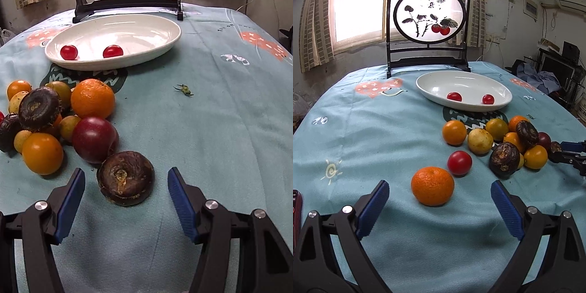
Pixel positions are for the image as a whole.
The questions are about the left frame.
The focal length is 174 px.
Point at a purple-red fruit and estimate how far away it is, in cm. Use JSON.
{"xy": [95, 139], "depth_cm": 13.0}
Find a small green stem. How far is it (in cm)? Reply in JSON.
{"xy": [183, 90], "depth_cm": 19.6}
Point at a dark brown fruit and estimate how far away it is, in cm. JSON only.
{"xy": [126, 181], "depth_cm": 11.6}
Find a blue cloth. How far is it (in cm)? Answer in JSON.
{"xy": [243, 112], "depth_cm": 16.4}
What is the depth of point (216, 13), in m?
0.456
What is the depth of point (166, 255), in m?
0.091
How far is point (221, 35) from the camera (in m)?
0.306
